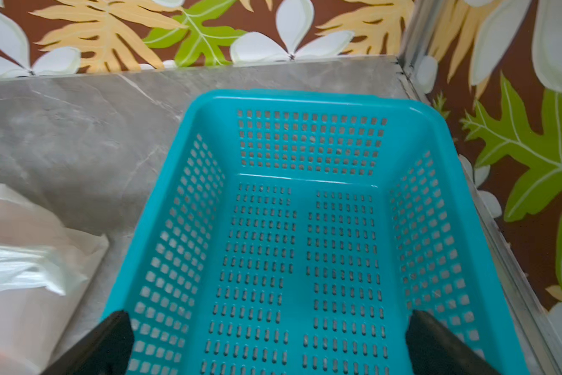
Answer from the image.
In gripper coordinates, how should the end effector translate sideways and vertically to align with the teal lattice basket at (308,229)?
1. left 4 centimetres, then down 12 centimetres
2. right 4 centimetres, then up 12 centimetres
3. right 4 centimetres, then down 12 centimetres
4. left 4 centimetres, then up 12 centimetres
3
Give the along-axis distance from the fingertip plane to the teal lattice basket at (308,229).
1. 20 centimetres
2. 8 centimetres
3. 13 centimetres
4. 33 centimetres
1
